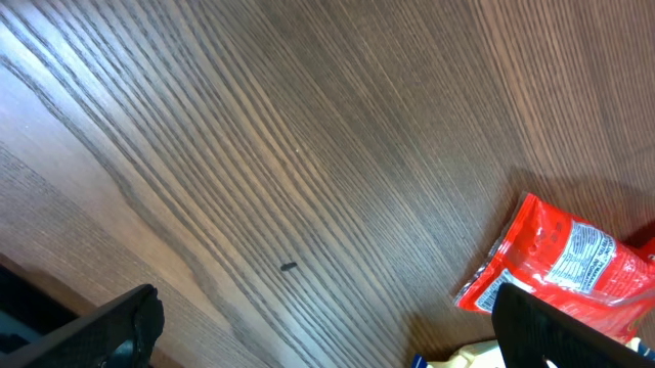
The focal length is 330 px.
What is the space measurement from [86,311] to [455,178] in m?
0.30

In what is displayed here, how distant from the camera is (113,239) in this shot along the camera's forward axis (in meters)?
0.23

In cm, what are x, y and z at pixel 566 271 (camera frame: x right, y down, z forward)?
(17.9, 6.6, 24.8)

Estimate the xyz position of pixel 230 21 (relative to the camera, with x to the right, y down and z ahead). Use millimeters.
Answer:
(-53, -87, 177)

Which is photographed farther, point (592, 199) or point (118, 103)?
point (592, 199)

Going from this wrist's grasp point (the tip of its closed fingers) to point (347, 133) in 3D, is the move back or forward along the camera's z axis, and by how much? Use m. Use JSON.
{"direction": "forward", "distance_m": 0.112}

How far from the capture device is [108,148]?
20.4 centimetres

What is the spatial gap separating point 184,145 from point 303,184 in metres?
0.08

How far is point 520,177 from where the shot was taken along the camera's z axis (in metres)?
0.23

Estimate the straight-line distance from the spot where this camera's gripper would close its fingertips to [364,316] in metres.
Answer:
0.20

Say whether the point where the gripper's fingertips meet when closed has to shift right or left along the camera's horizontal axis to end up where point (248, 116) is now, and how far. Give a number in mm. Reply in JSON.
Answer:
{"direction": "left", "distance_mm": 48}

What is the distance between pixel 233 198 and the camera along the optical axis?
22.3 cm

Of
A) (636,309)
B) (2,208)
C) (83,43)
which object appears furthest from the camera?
(636,309)

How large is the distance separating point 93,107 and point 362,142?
0.529 feet

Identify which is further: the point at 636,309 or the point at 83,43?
the point at 636,309

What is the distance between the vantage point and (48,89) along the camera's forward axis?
0.613ft

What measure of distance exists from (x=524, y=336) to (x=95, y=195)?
24.6 cm

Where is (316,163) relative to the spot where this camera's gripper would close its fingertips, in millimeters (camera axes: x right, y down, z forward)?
(-7, -48, 119)

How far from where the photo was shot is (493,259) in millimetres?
252

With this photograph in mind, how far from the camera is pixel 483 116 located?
207 millimetres

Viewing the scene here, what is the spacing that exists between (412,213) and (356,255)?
0.05 metres

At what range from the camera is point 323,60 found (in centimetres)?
18.8

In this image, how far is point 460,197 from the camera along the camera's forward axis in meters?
0.23

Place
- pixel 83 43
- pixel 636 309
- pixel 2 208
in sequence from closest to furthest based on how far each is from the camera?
1. pixel 83 43
2. pixel 2 208
3. pixel 636 309

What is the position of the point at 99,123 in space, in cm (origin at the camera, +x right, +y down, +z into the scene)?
(-13.7, -3.7, 19.7)

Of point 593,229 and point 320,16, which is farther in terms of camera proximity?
point 593,229

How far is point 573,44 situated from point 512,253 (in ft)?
0.47
